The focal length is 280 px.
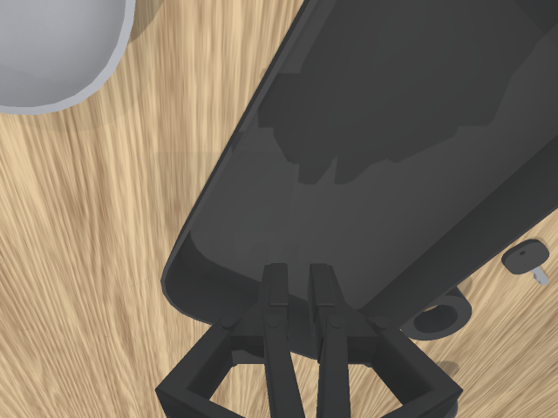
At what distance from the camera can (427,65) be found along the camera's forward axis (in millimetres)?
133

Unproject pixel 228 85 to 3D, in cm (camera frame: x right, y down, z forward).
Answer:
(-2.4, -6.0, 13.8)

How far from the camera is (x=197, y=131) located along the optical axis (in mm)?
149

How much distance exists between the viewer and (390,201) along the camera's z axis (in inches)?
6.78

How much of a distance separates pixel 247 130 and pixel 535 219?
0.503 ft

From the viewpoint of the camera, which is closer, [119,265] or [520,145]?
[520,145]

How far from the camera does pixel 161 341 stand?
24.3 centimetres

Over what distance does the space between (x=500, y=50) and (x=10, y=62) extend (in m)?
0.216

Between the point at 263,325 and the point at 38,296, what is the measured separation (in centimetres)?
20.9

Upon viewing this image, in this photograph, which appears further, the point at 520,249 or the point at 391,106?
the point at 520,249

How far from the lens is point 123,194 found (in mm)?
168

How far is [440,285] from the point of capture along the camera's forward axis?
173 mm

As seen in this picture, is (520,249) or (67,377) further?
(67,377)

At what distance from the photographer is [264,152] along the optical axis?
153 mm

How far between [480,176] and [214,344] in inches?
6.63

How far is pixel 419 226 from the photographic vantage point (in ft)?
0.600

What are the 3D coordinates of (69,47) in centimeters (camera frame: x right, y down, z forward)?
(-9.0, -6.9, 12.2)
